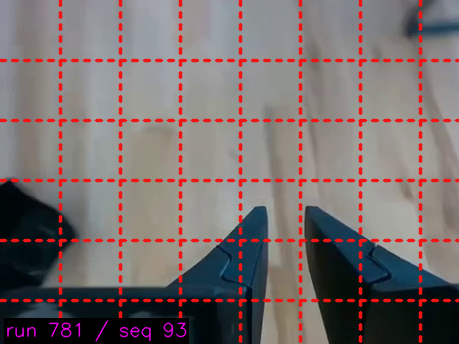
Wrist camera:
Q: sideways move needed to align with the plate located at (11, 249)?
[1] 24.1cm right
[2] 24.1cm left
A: [2]
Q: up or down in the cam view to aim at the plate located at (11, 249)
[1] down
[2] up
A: [1]
